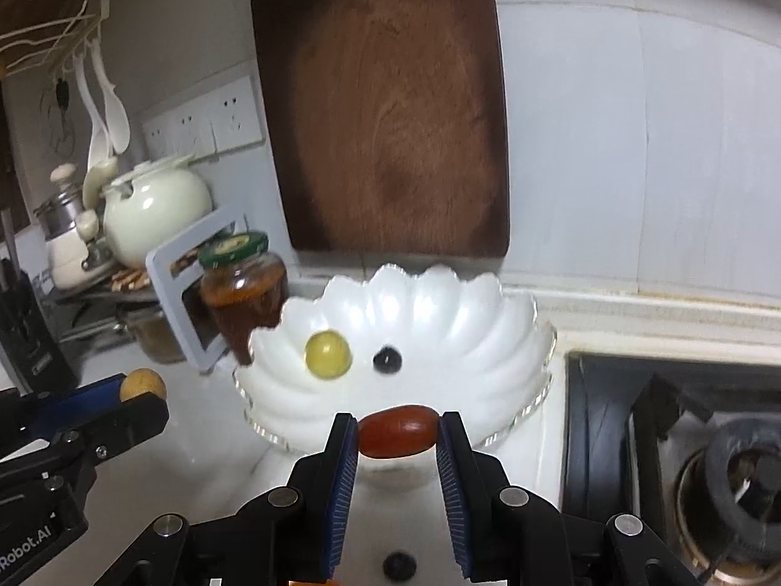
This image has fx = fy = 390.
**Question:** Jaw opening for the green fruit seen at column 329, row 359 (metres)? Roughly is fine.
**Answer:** 0.05

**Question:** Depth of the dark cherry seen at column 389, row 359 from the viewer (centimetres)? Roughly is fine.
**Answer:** 38

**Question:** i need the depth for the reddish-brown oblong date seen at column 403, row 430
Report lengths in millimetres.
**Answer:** 118

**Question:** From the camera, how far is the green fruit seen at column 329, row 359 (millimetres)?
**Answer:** 382

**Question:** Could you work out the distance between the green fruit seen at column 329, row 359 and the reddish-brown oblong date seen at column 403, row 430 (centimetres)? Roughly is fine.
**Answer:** 27

